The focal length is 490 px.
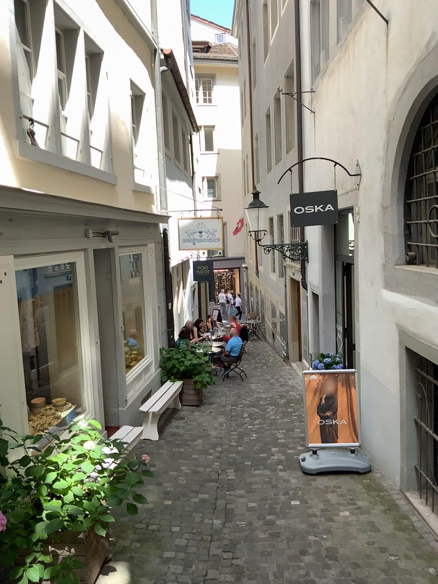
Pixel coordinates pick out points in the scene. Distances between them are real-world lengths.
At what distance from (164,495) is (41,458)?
1920 millimetres

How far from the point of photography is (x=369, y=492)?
4.89 metres

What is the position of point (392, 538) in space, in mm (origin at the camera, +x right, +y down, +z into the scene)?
(1438, 2068, 4055)

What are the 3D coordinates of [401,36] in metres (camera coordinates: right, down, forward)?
(1.51, -2.11, 4.04)

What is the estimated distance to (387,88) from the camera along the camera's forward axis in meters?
4.32

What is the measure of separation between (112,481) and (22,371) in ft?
3.94

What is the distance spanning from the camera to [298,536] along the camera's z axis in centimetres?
417

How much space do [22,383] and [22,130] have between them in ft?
7.12

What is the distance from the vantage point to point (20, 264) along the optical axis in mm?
4219

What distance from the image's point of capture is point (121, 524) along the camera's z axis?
4340 mm

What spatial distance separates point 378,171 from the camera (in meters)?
4.74

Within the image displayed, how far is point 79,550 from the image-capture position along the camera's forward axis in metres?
3.45

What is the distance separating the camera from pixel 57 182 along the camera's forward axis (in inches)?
186

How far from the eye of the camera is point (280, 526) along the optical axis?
4.33 m

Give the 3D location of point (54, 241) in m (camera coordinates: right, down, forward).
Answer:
(-1.60, -0.47, 4.73)
